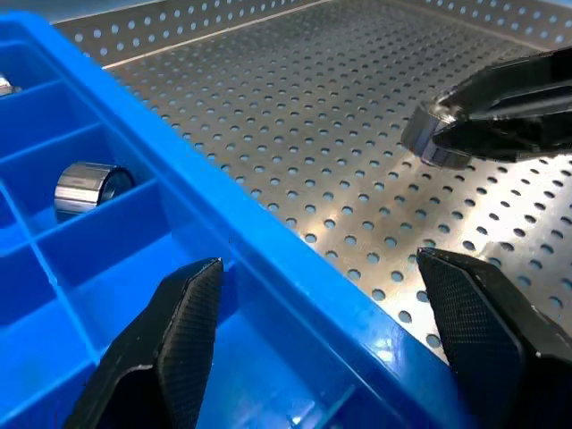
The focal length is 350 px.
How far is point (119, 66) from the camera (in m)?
0.32
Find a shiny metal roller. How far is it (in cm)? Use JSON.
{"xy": [86, 185], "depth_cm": 15.2}
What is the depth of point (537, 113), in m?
0.12
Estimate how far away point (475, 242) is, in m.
0.20
